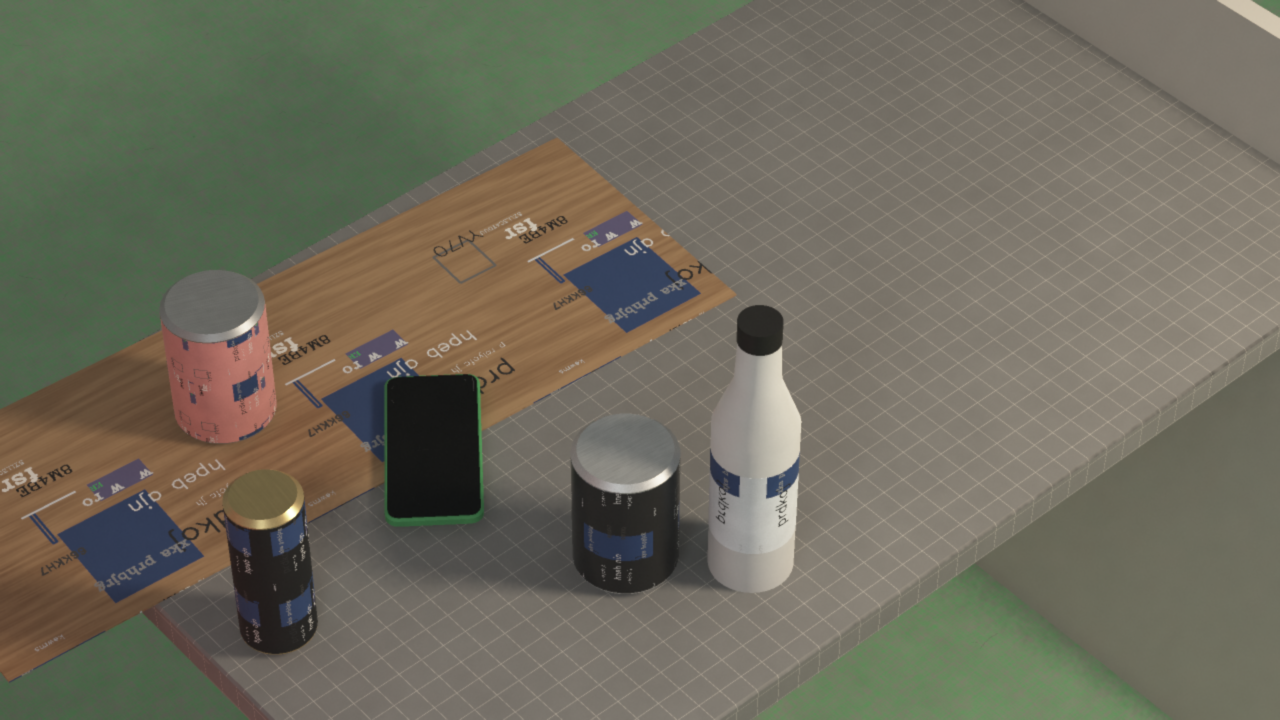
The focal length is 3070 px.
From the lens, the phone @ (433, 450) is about 7ft away.
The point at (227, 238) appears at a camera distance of 11ft.
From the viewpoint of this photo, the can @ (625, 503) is 7ft away.
